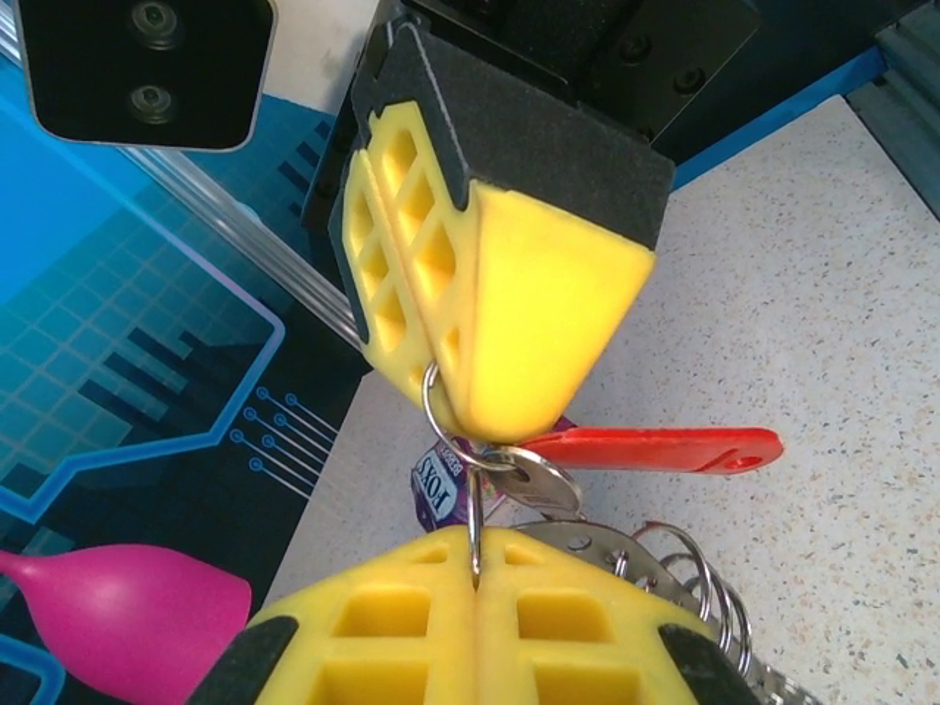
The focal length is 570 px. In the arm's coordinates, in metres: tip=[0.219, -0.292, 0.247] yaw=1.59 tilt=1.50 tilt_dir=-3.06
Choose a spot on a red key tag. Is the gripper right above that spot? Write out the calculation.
Red key tag: pixel (608, 444)
Where the gripper would land: below the picture
Error right in the picture ≈ 0.028 m
Error up in the picture ≈ 0.008 m
Picture right, in the arm's axes = (cos(yaw), sin(yaw)) = (cos(1.59), sin(1.59)) = (-0.019, 1.000)
Picture up, in the arm's axes = (-sin(yaw), cos(yaw)) = (-1.000, -0.019)
Move = error right × picture right + error up × picture up = 0.028 × (-0.019, 1.000) + 0.008 × (-1.000, -0.019) = (-0.009, 0.028) m
New position = tip + move = (0.219, -0.292) + (-0.009, 0.028) = (0.210, -0.264) m
Length of the move = √((-0.009)² + 0.028²) = 0.029 m
Lined up (within 0.02 m)? 0.029 ≥ 0.02, so no
